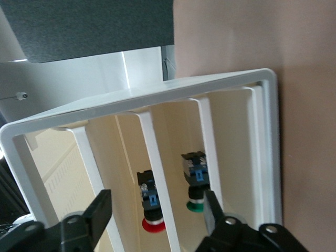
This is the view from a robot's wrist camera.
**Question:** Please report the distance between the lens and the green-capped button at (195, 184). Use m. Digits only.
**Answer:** 0.274

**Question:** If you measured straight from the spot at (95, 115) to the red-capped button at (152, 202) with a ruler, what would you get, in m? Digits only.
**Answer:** 0.142

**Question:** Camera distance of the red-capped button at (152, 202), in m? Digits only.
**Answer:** 0.272

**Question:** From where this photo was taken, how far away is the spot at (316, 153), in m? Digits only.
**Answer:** 0.208

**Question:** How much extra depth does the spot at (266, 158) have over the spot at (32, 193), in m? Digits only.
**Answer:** 0.051

